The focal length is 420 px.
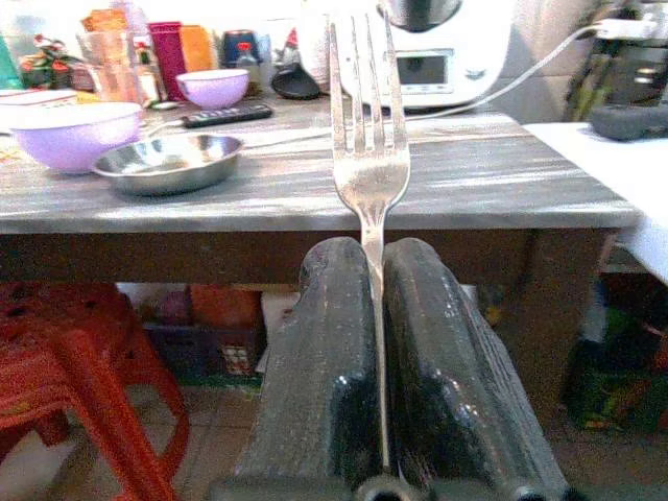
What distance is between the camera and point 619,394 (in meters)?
0.884

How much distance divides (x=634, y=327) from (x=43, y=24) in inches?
56.52

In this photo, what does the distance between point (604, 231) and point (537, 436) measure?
0.366 m

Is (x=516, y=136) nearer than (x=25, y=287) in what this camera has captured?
Yes

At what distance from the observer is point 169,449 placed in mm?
881

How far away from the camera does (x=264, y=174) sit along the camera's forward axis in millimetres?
467

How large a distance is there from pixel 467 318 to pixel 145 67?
3.291 ft

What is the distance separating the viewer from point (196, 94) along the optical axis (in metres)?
0.816

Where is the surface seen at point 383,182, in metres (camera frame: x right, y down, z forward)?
(0.014, -0.018, 0.119)

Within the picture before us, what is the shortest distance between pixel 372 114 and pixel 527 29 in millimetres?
986

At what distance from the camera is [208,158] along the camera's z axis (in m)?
0.501

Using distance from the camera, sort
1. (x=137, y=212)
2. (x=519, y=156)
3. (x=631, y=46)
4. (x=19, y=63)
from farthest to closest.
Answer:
(x=19, y=63) > (x=631, y=46) > (x=519, y=156) > (x=137, y=212)

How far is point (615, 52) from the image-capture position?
29.24 inches

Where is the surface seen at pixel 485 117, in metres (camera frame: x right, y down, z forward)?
(0.238, -0.201, 0.663)

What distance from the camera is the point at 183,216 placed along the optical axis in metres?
0.384

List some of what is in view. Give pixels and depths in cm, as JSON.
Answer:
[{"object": "fork", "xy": [367, 157], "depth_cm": 12.3}]

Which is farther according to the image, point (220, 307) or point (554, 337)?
point (220, 307)

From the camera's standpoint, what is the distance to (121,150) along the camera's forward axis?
1.583 feet
